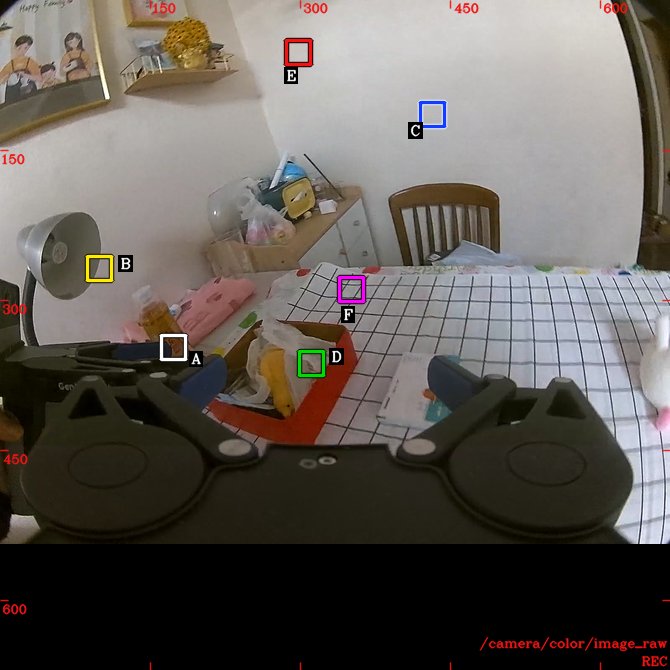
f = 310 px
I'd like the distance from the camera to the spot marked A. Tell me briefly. Maybe 53.8 cm.
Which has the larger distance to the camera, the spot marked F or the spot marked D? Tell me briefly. the spot marked F
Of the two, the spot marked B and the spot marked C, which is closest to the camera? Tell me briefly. That would be the spot marked B.
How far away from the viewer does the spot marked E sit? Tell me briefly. Its depth is about 105.1 cm.
